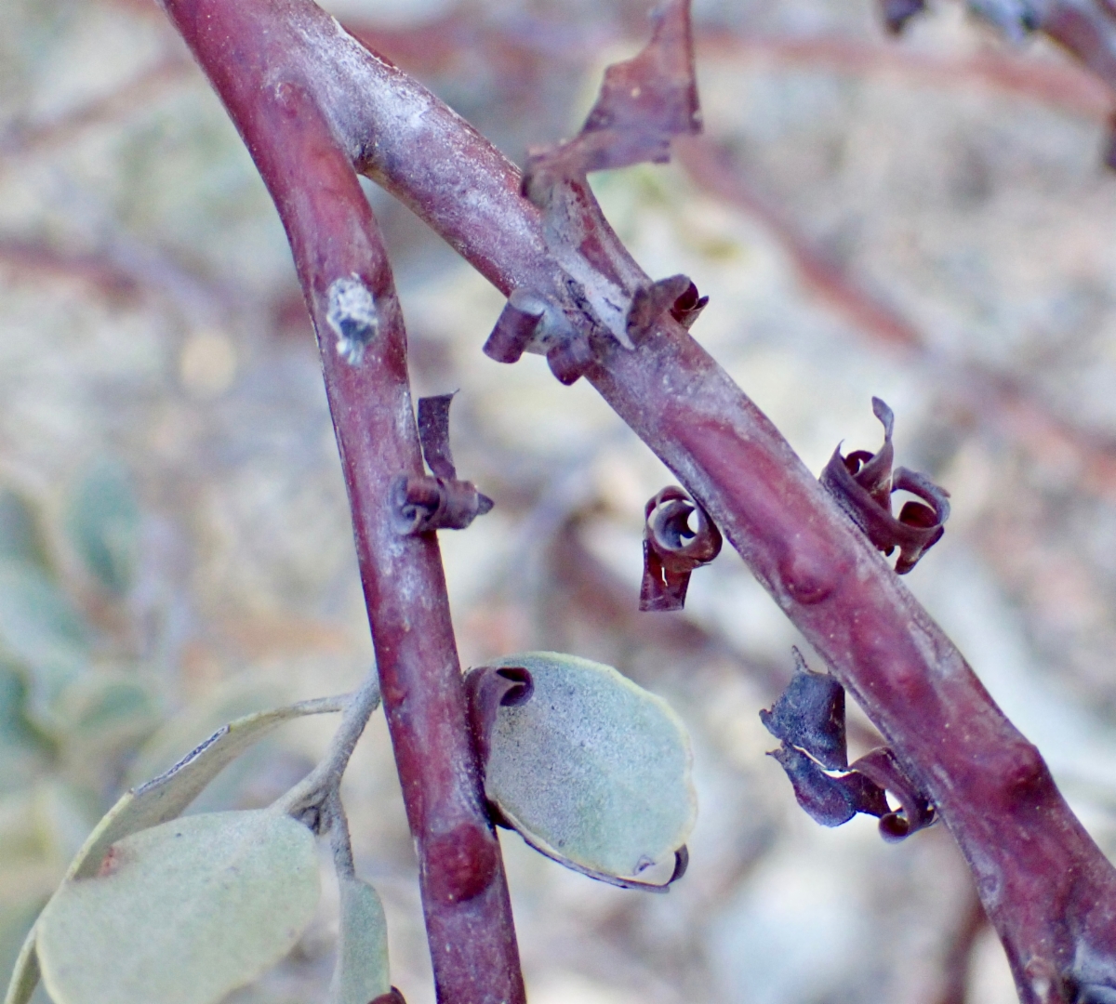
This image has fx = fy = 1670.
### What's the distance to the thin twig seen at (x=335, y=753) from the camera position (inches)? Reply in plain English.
Maybe 5.6 in.

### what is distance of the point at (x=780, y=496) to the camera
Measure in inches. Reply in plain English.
The camera is 5.5 in from the point at (x=780, y=496).

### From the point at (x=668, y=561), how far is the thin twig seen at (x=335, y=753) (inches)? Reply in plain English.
1.3 in or so.

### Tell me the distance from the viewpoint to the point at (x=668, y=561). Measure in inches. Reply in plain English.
Close to 5.7 in.

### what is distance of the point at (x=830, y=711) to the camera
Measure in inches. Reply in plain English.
The camera is 5.7 in from the point at (x=830, y=711).

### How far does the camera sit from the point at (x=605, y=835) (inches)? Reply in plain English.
It's 5.5 in away.

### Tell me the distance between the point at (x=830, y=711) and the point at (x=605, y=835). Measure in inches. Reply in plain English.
~0.9 in

